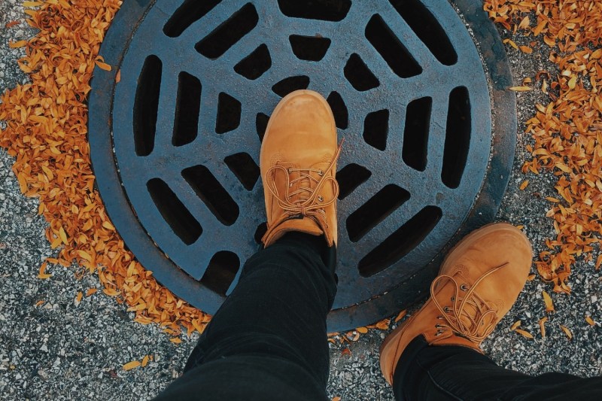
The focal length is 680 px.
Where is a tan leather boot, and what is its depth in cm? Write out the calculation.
Location: (467, 293)
Edge pixels: (384, 376), (524, 236)
Size in pixels = sqrt((524 - 384)**2 + (376 - 236)**2) = 198 px
Actual size ~ 29.0 cm
Distance = focal length * actual size / size in pixels = 680 * 29.0 / 198 = 99.6 cm
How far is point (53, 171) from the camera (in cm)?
100.4
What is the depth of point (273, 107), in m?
0.989
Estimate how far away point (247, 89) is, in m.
0.981
